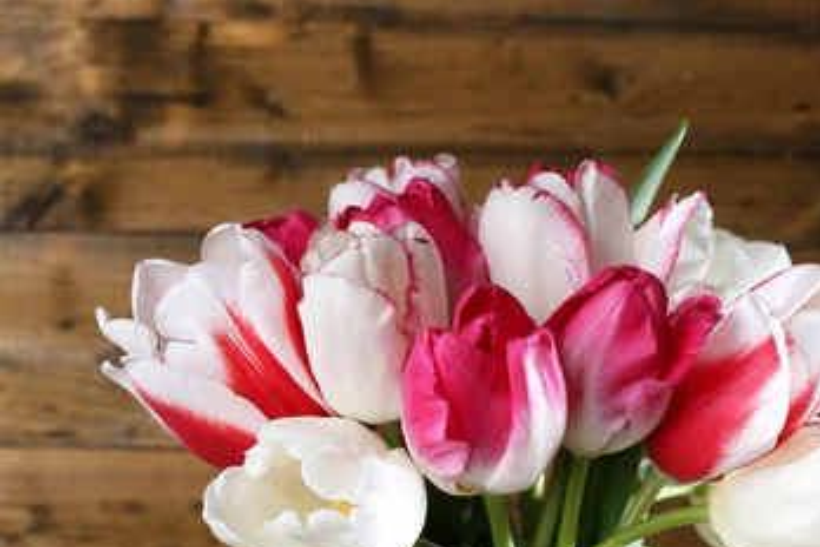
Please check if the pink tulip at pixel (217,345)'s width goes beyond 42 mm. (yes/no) yes
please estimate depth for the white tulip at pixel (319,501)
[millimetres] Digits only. 867
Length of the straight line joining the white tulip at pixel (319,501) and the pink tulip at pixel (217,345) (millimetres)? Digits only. 61
